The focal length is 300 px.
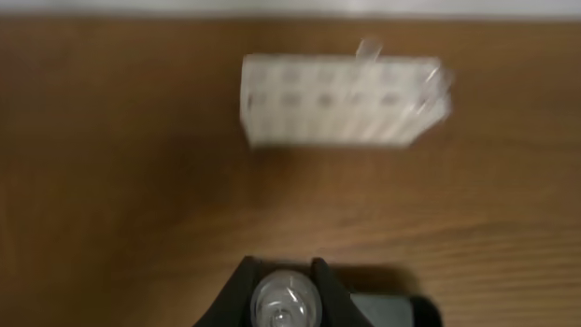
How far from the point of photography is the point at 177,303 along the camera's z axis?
303mm

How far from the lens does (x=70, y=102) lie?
35.5cm

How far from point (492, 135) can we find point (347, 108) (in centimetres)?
20.6

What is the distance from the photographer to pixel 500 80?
0.38 meters

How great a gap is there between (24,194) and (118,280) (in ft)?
0.48

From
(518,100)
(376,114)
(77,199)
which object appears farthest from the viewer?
(518,100)

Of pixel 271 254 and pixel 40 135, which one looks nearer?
pixel 271 254

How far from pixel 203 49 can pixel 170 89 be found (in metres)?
0.07

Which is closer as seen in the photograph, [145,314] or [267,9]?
[145,314]

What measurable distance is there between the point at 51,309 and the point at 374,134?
1.233 ft

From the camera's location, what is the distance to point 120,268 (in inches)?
12.20

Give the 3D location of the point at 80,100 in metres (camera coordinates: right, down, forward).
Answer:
(-0.252, -0.076, 0.356)

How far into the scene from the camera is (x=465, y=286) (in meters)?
0.32

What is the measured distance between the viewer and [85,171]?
334 mm

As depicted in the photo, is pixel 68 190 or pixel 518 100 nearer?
pixel 68 190

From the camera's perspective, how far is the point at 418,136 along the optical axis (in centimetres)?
35.4

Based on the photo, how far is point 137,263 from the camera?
31.1 centimetres

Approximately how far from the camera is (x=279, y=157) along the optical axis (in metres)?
0.34

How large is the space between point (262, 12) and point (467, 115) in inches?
11.21

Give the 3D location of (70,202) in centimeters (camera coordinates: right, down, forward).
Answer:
(-24.2, 4.3, 32.6)

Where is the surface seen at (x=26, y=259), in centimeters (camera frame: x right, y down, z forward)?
(-27.8, 10.1, 31.0)

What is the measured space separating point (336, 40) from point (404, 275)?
286mm

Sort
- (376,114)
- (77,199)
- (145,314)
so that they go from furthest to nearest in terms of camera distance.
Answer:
(77,199), (145,314), (376,114)
